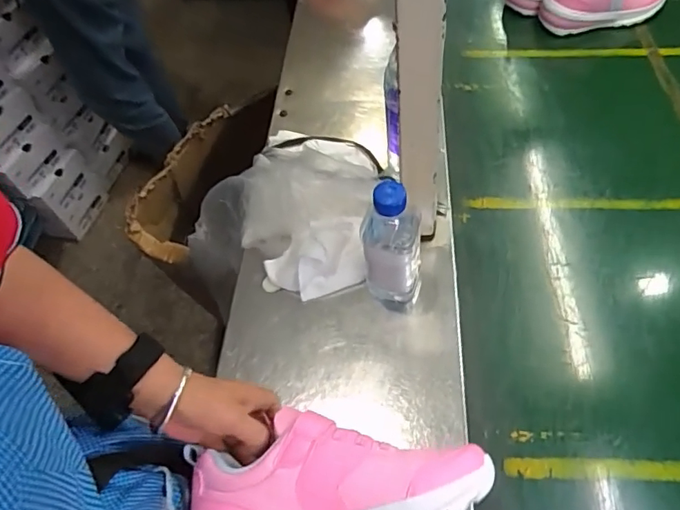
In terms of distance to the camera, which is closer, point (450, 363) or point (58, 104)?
point (450, 363)

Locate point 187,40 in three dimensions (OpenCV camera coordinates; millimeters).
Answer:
(-667, -952, 2316)

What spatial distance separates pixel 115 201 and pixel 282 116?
3.557 ft

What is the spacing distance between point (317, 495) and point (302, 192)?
0.361 meters

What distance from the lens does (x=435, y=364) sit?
1.775ft

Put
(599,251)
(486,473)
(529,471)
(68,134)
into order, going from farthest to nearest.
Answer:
(68,134) → (599,251) → (529,471) → (486,473)

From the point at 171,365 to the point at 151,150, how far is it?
109.4cm

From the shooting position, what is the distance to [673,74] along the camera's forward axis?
831 millimetres

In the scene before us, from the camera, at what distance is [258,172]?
72.3 cm

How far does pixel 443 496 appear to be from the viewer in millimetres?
379

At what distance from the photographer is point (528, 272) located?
61.1 cm

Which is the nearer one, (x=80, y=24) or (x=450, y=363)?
(x=450, y=363)

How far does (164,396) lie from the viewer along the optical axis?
419mm

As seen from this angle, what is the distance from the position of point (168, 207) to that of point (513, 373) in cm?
80.7

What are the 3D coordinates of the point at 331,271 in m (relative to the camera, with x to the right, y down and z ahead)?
(-0.008, 0.019, 0.612)

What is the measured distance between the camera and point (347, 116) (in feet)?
2.673

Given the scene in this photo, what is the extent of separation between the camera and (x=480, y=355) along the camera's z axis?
579mm

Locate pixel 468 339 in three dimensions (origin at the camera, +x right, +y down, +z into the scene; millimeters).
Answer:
(153, 101, 594)

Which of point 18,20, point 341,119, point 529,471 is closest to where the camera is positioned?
point 529,471

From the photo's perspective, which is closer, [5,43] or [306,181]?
[306,181]

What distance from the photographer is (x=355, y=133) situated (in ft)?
2.649

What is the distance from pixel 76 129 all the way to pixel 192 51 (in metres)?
0.910

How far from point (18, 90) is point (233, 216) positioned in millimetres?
938
